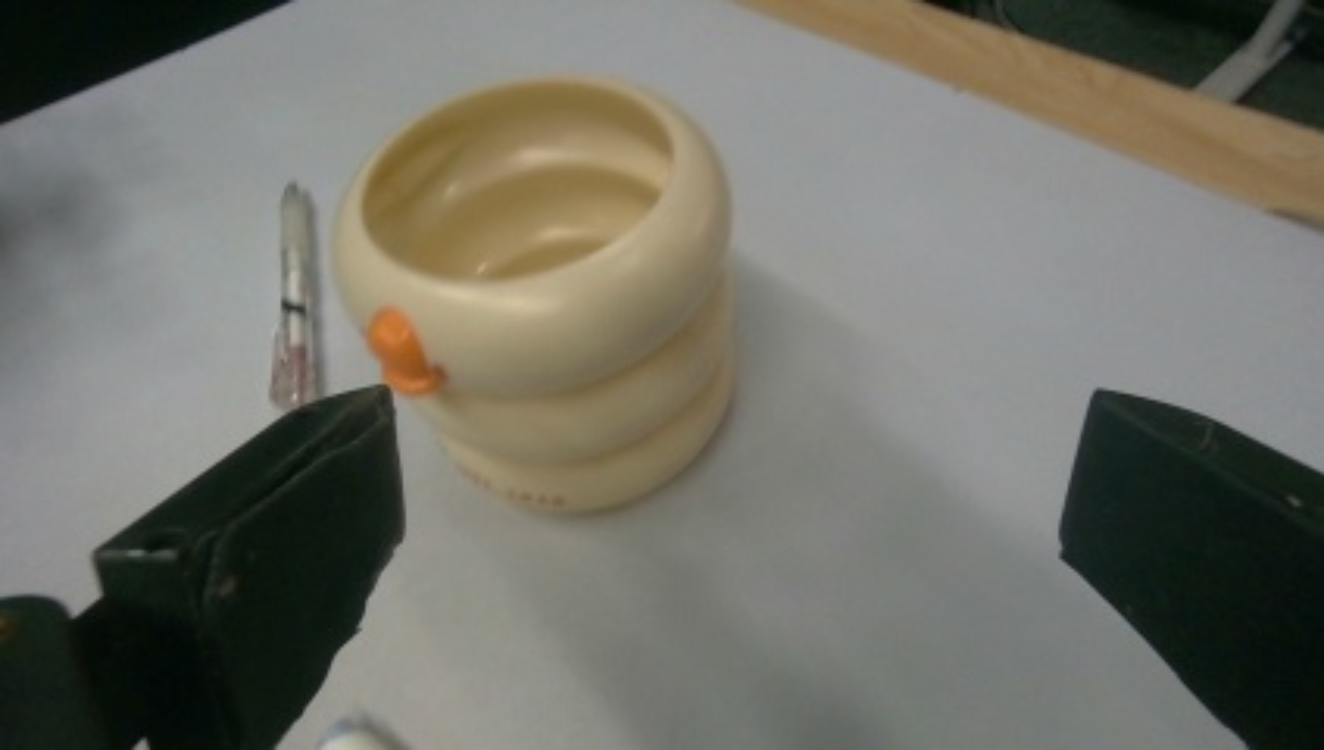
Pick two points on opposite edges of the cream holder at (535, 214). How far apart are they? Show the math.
True span ≈ 12.1 cm
Edges: (527, 83), (536, 505)
Apparent span = √((536 − 527)² + (505 − 83)²) = 422 px
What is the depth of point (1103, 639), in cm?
18.2
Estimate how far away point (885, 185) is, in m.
0.294
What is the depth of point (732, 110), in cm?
33.6
